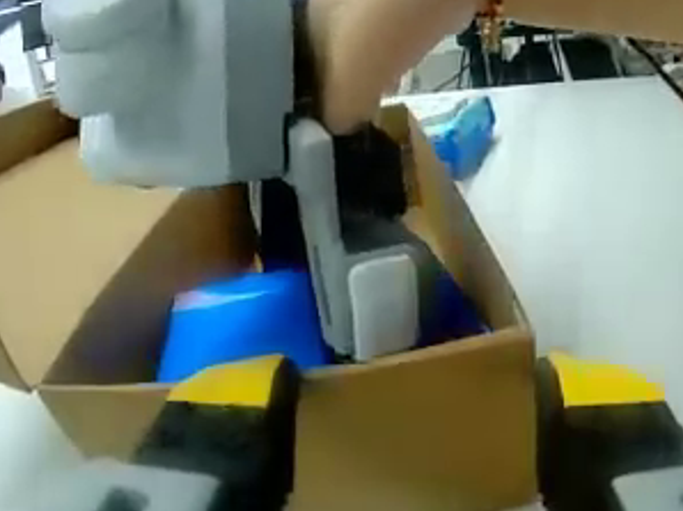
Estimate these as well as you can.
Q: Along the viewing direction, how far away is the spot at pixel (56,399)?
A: Roughly 13.7cm from the viewpoint.
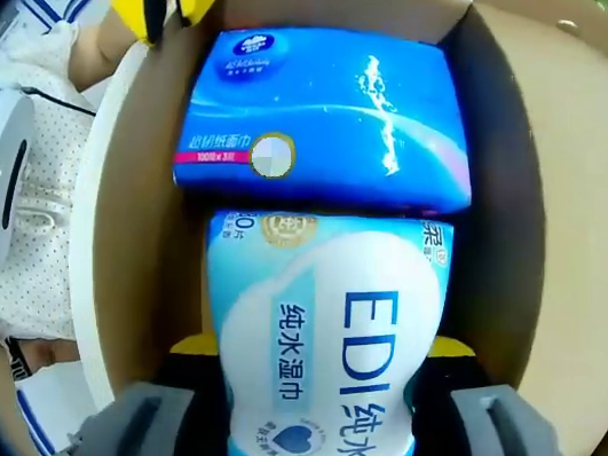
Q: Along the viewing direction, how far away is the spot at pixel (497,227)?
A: Roughly 7.6cm from the viewpoint.
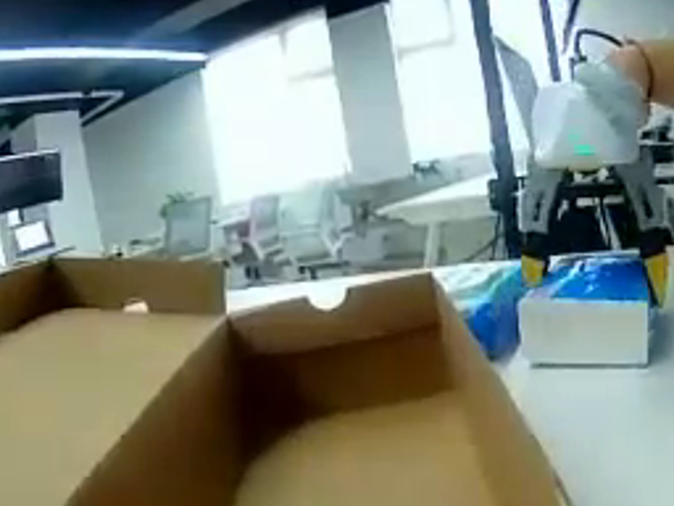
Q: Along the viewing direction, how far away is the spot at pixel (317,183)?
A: Roughly 480.4cm from the viewpoint.
